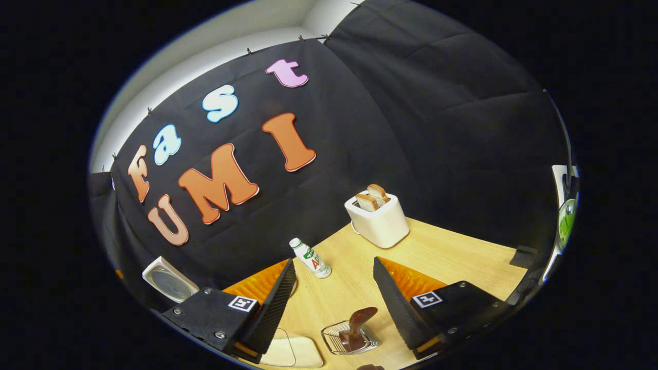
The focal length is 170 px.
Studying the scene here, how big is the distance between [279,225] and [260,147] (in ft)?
1.468

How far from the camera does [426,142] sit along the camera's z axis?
2.382ft

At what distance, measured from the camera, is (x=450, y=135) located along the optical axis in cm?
59.5

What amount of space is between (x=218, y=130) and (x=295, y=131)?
1.334ft

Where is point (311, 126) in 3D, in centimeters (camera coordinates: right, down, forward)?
(-10.7, -35.6, 78.0)

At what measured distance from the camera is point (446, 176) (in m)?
0.729

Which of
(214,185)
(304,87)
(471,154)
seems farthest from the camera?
(304,87)

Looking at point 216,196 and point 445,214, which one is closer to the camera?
point 216,196

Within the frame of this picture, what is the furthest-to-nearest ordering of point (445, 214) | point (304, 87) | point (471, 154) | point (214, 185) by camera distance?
point (445, 214)
point (304, 87)
point (214, 185)
point (471, 154)

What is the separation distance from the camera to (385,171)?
92.7 centimetres

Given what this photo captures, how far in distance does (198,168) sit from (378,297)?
0.933 m

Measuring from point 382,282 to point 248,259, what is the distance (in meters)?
0.891

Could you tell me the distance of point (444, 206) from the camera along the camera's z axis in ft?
2.732

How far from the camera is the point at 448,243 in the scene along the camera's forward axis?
0.344 m

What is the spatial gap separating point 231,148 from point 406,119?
902mm

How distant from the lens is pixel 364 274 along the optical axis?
0.416 meters

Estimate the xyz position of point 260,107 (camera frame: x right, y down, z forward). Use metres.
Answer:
(-0.361, -0.458, 0.681)

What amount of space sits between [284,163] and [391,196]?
0.528 metres

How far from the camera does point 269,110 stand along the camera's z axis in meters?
0.699

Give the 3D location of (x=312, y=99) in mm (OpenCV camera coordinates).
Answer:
(-109, -532, 759)

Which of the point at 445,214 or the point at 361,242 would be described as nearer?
the point at 361,242

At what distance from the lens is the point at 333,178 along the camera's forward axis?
85.1cm

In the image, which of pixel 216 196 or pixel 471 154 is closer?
pixel 471 154
